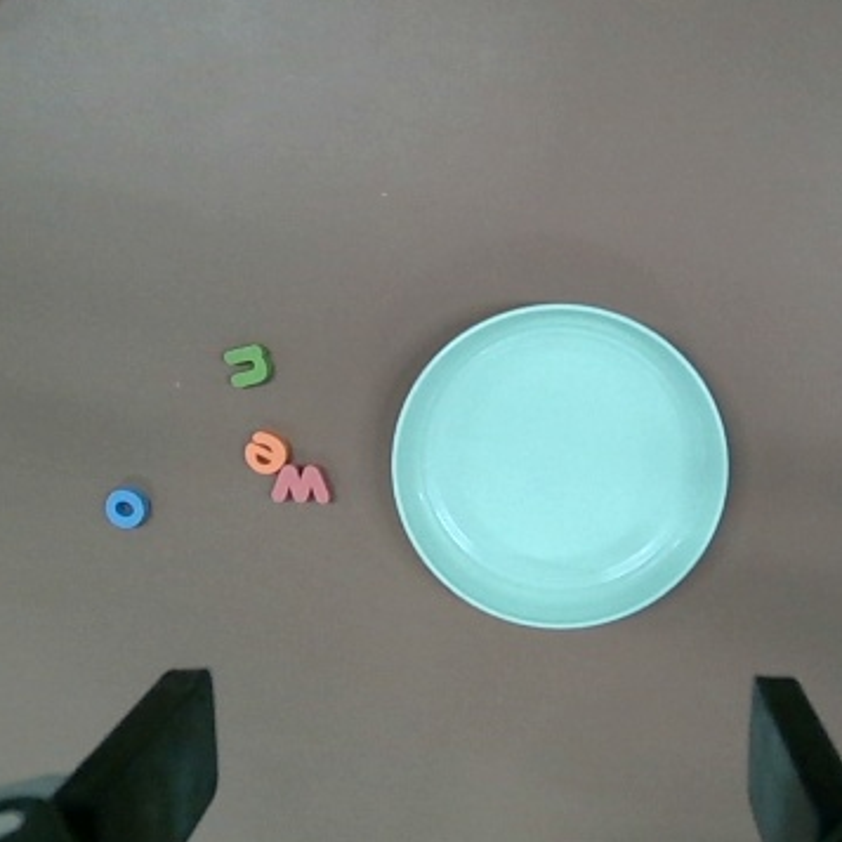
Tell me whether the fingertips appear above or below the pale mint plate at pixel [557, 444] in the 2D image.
below

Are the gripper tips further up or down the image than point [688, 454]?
down

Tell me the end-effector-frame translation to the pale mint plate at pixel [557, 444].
0.7 in right, then 1.4 in down, then 15.5 in forward

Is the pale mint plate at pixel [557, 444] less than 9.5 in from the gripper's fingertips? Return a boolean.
false

